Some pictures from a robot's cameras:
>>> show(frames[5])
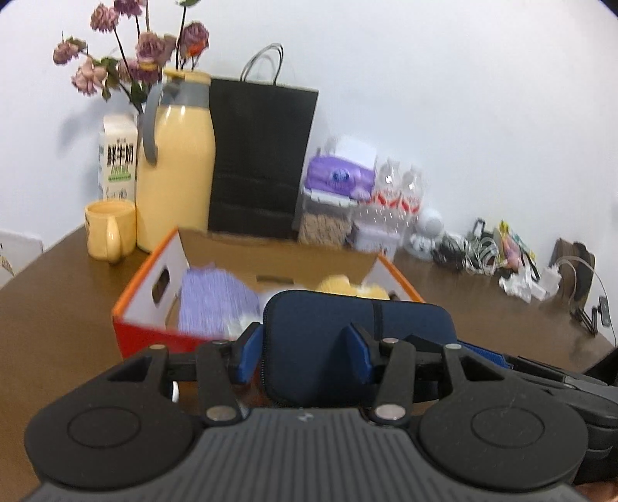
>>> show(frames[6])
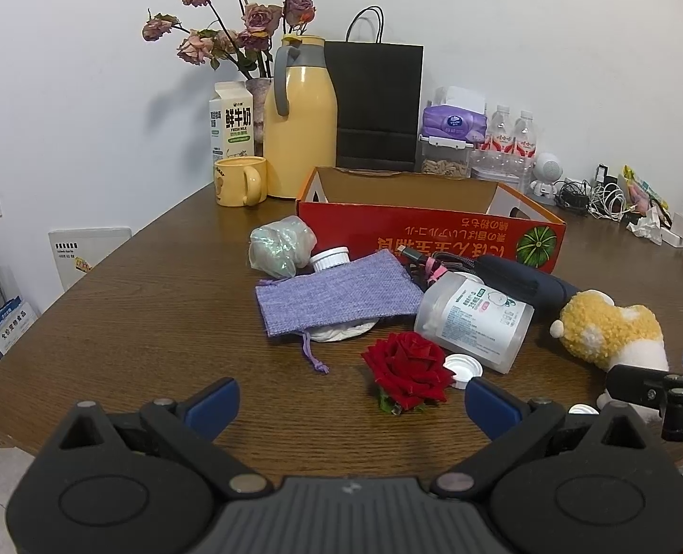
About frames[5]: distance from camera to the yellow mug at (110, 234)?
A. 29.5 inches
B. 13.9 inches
B.
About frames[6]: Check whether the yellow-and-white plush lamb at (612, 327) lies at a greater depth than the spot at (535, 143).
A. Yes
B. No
B.
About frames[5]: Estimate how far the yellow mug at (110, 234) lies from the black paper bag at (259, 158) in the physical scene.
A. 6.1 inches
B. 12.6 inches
B.
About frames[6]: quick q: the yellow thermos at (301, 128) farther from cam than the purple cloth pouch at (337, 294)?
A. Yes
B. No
A.
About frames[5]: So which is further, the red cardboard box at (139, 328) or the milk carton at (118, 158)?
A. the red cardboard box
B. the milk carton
B.
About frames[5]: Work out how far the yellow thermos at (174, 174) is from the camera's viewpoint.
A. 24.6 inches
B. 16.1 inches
B.
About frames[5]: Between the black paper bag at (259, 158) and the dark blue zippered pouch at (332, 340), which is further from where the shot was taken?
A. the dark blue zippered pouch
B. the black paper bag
B.
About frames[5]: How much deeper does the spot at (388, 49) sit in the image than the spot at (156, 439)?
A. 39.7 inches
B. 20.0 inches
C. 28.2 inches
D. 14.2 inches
B.
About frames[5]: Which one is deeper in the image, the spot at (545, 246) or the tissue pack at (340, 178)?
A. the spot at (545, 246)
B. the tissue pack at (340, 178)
A.
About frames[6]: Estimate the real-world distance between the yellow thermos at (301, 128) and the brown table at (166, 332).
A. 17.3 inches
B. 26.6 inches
A.
